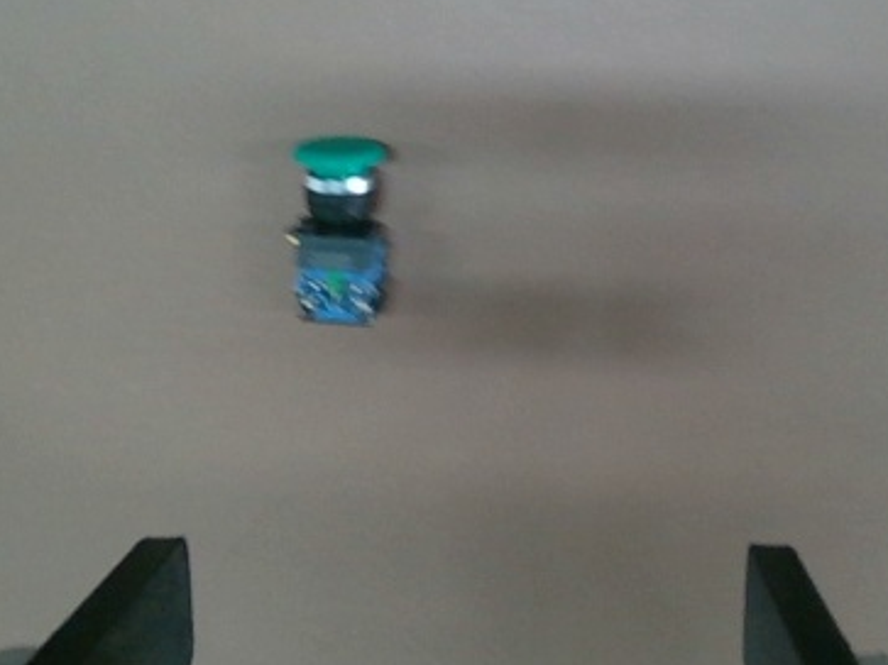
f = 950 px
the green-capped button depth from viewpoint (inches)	15.9
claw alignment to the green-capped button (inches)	2.9 left, 2.3 up
